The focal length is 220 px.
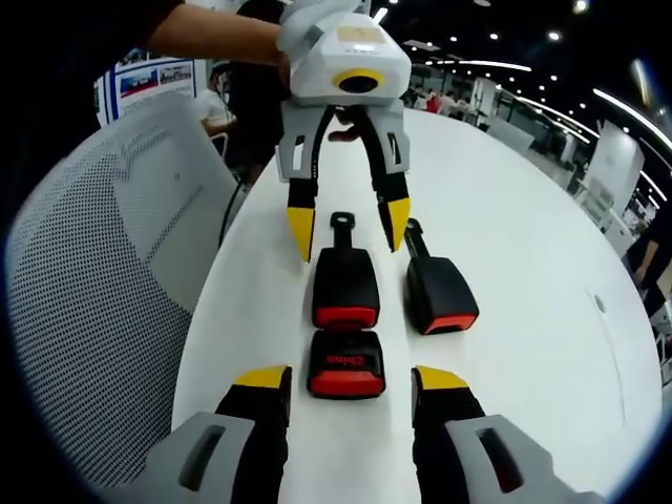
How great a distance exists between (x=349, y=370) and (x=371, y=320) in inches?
1.77

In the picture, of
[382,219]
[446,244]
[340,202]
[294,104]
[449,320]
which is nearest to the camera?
[294,104]

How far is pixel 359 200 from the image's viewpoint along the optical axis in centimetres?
31.0

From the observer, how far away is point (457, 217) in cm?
30.2

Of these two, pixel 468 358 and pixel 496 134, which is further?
pixel 496 134

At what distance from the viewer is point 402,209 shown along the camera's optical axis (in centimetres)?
18.1

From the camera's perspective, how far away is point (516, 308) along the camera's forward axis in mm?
196

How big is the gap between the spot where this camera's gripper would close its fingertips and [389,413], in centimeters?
5.8

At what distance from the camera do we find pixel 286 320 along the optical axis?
0.180 metres

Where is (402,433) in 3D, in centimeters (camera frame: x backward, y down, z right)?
(-12.1, 12.4, 4.3)

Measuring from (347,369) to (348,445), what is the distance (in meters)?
0.062

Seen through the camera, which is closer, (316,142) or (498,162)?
(316,142)

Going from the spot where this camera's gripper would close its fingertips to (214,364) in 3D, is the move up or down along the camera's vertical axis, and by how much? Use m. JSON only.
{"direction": "down", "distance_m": 0.023}

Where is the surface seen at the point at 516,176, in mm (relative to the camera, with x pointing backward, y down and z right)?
(-513, -266, 550)

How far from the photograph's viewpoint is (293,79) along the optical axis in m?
0.101

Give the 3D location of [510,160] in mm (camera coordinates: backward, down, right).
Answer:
(-665, -420, 702)

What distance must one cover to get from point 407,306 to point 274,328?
120 millimetres

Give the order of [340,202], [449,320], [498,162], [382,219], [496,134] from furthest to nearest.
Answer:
1. [496,134]
2. [498,162]
3. [340,202]
4. [382,219]
5. [449,320]

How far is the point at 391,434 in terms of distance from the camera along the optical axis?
12.1cm

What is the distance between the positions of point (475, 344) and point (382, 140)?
0.196m

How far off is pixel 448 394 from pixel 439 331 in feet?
0.355

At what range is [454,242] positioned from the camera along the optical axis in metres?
0.263

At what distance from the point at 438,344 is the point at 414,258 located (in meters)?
0.083

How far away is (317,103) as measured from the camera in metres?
0.137

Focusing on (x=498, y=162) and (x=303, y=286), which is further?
(x=498, y=162)

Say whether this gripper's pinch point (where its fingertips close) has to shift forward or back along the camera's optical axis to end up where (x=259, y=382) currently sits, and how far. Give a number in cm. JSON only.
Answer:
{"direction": "back", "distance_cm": 4.5}

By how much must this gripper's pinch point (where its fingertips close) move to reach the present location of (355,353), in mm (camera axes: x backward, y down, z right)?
(-8, -3, 4)
